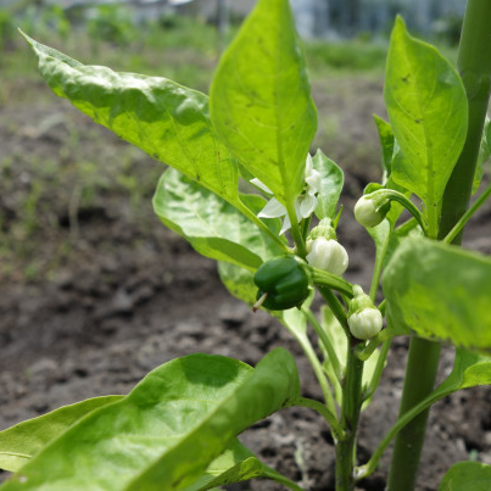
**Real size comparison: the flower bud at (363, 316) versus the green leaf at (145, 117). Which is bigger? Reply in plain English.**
Of the flower bud at (363, 316) and the green leaf at (145, 117), the bigger one in real life is the green leaf.

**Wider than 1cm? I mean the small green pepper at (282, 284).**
Yes.

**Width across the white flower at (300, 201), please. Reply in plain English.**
To grasp the white flower at (300, 201), the gripper must open about 2.6cm.

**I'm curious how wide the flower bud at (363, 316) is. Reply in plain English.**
A grasp on the flower bud at (363, 316) requires a jaw opening of about 1.1cm.

